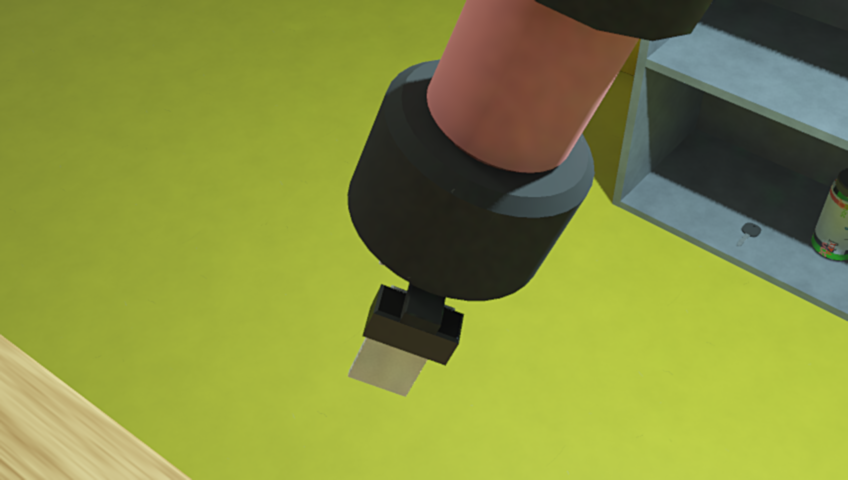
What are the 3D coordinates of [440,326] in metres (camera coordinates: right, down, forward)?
(0.005, 0.029, 0.314)

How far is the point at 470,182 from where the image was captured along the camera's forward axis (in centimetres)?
27.9

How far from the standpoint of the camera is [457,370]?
129.5 cm

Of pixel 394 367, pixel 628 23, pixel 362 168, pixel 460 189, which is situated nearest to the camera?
pixel 628 23

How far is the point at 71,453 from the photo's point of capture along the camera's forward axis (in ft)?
1.491

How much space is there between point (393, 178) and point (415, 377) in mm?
88

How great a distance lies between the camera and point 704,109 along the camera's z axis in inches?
63.62

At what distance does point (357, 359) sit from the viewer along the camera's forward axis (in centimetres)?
34.4

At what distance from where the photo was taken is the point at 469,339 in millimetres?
1334

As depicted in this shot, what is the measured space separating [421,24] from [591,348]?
0.871m

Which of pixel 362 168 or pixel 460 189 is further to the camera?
pixel 362 168

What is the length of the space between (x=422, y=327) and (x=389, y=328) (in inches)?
0.47

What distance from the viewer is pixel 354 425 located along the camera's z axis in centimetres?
123.3

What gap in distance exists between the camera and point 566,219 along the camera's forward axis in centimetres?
29.9

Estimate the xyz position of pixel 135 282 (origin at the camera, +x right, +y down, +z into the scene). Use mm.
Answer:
(-430, 63, 1418)

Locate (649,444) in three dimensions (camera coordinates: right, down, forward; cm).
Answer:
(28.6, 26.0, 120.9)

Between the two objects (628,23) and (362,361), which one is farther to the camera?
(362,361)

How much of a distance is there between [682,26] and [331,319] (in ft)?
3.770

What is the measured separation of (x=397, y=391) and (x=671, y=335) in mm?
1049

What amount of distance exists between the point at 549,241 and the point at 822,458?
3.401ft

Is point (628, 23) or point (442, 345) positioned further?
point (442, 345)

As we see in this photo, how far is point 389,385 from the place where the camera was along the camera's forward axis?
352 millimetres

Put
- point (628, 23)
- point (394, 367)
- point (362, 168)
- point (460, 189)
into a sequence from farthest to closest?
point (394, 367) → point (362, 168) → point (460, 189) → point (628, 23)
